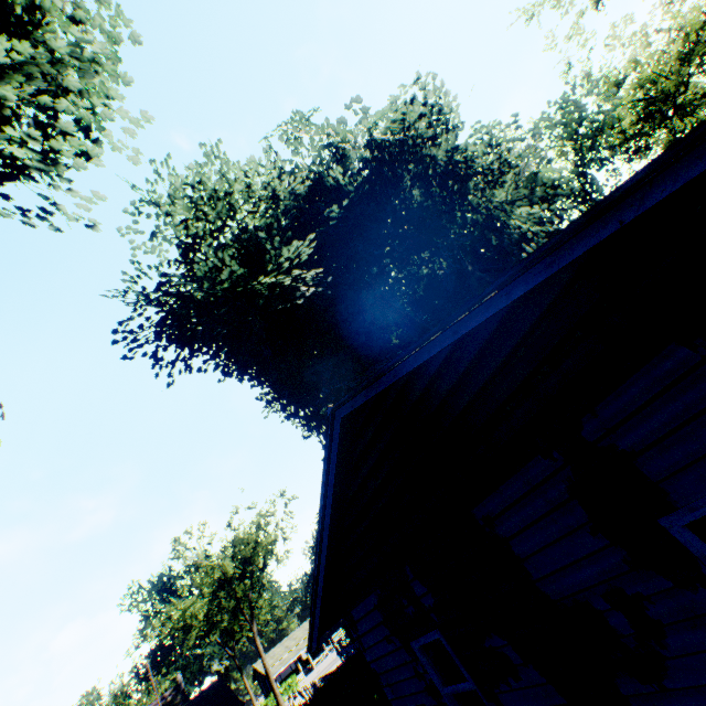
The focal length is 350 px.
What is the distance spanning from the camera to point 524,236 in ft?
70.1

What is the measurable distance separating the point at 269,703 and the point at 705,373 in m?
65.7

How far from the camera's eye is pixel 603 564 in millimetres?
3373

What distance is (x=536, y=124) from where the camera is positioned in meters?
19.1

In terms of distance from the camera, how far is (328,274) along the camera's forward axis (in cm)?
1794

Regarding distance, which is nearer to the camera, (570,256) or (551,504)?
(570,256)

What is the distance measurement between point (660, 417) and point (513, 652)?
3.65 m

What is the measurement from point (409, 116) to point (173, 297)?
1371 cm

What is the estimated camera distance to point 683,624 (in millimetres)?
2992

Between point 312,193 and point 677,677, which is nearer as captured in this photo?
point 677,677

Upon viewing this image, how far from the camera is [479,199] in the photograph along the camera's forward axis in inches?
666

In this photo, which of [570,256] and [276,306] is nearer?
[570,256]

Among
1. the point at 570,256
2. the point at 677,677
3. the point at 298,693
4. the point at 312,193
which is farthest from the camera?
the point at 298,693

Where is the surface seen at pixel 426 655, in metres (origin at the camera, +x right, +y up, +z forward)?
(1.24, -5.13, 5.98)

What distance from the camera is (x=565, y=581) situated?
146 inches

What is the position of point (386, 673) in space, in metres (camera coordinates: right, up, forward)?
(0.66, -6.28, 6.92)

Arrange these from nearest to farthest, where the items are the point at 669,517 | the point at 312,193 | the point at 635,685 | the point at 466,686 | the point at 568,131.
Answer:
the point at 669,517 → the point at 635,685 → the point at 466,686 → the point at 312,193 → the point at 568,131

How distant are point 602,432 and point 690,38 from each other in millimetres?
35807

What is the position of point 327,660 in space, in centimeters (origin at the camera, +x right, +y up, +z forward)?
(-411, -4871, 5597)

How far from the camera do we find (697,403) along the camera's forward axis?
8.59 ft

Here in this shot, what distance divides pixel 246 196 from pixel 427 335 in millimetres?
14377

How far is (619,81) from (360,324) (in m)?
27.2

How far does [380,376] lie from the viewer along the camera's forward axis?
4281 millimetres
